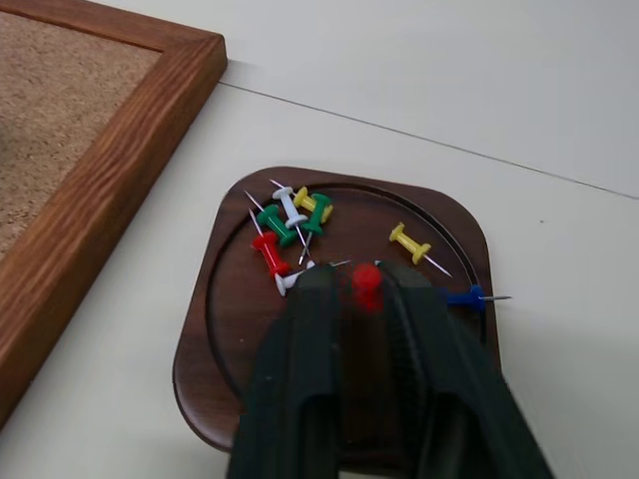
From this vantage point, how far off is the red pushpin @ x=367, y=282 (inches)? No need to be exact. About 4 in.
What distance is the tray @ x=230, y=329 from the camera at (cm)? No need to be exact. About 11 cm.
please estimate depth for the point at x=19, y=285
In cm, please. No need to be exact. 10 cm or so.
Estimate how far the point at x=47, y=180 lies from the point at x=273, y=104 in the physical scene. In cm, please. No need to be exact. ~9 cm
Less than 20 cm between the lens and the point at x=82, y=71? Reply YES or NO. YES
